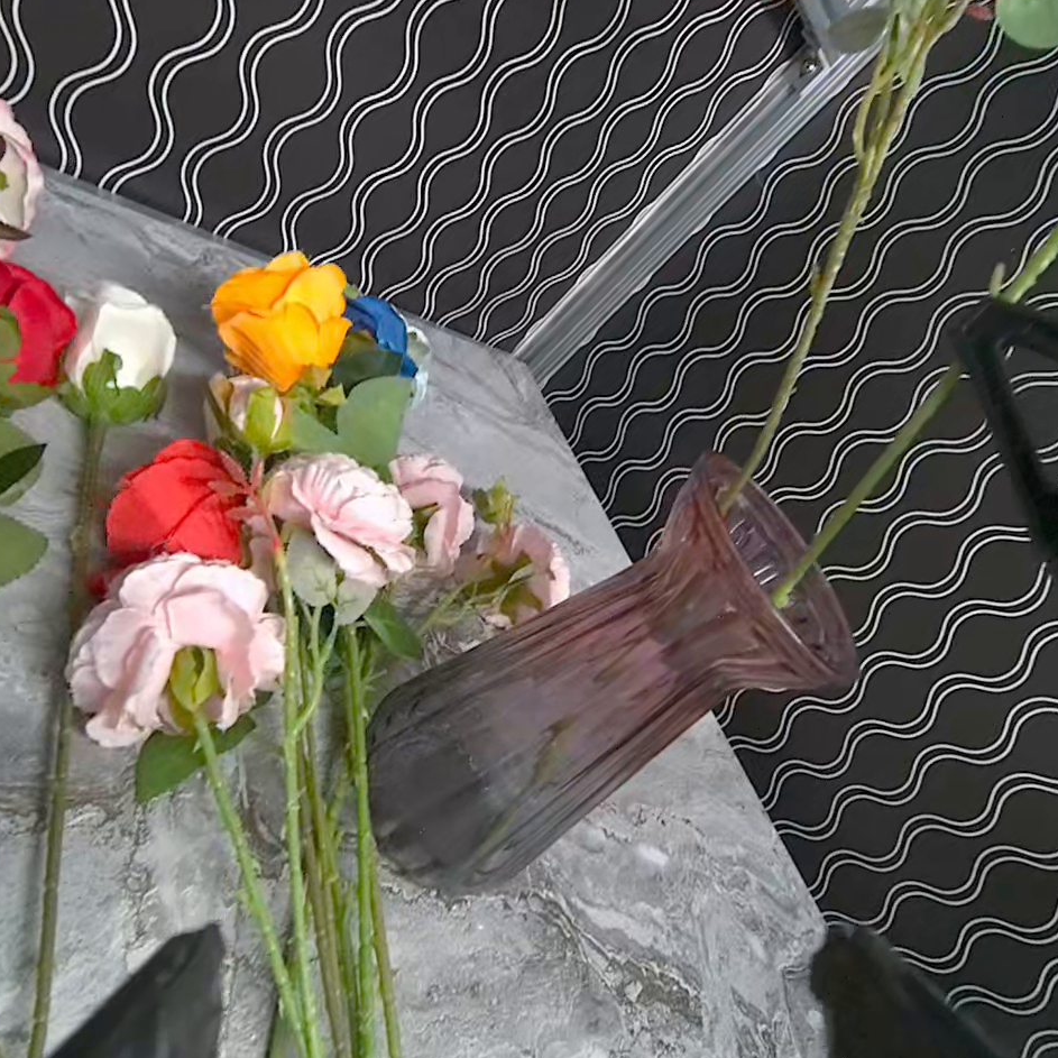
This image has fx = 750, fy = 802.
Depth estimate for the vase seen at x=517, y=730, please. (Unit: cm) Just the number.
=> 31.2
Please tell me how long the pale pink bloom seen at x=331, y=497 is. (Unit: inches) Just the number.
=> 2.6
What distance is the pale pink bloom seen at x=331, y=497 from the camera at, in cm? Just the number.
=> 30.8
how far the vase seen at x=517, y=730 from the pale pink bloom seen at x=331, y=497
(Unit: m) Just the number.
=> 0.118
